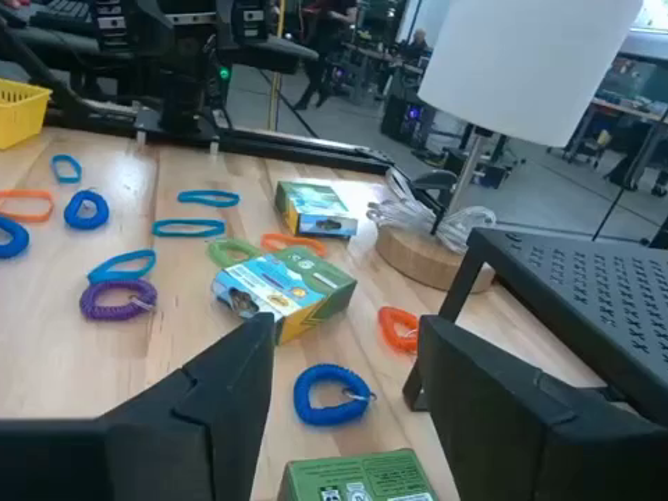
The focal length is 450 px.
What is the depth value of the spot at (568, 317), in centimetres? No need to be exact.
~20 cm.

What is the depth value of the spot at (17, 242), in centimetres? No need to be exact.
~35 cm.

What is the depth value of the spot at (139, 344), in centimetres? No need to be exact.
~30 cm.

